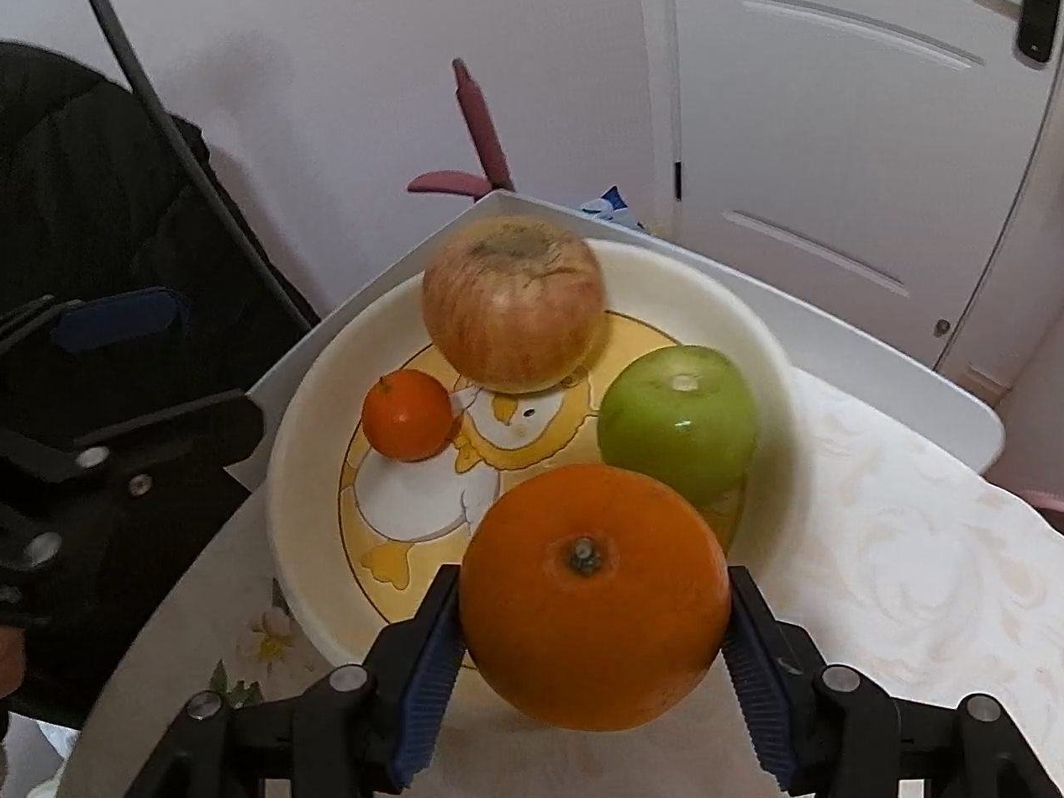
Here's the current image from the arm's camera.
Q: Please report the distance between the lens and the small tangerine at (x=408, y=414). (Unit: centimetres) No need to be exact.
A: 18cm
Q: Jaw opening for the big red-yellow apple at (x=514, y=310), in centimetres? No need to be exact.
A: 7cm
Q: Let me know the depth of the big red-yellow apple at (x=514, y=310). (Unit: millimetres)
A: 162mm
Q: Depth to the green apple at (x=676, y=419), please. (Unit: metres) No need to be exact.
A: 0.15m
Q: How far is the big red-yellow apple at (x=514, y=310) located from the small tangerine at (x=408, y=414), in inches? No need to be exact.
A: 2in
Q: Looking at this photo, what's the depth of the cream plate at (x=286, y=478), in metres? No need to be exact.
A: 0.17m
